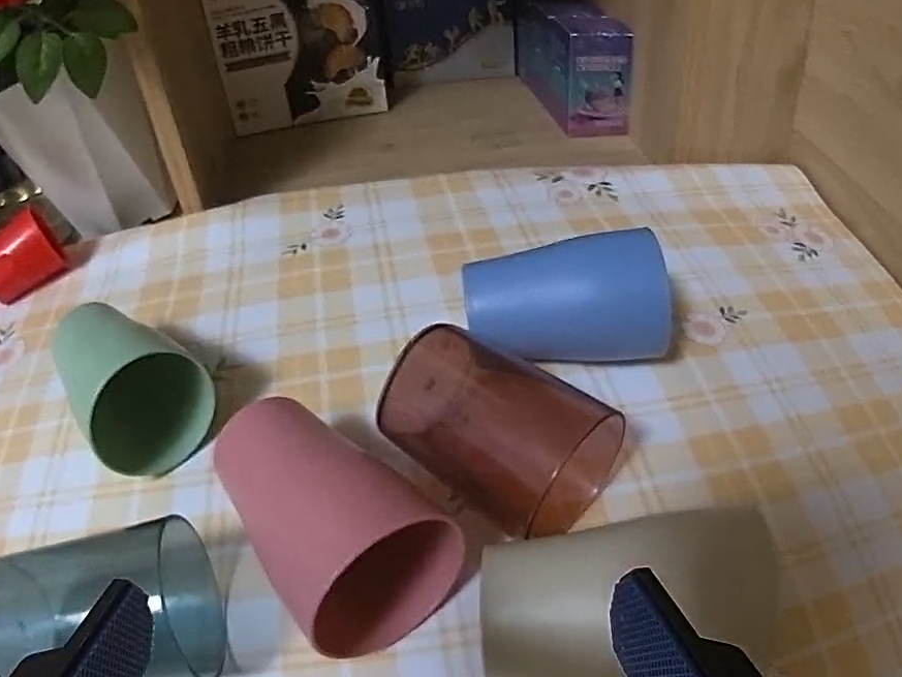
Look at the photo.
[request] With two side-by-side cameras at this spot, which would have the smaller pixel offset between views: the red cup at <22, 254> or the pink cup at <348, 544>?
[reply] The red cup.
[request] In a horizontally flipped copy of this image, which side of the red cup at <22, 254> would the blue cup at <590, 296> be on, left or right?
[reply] Left.
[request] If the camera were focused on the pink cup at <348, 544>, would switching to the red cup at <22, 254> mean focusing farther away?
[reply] Yes.
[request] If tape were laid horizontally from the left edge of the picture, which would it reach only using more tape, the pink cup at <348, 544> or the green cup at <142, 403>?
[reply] The pink cup.
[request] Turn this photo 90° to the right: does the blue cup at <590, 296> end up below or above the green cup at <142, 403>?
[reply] Below.
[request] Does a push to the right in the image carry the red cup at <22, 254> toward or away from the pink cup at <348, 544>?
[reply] Toward.
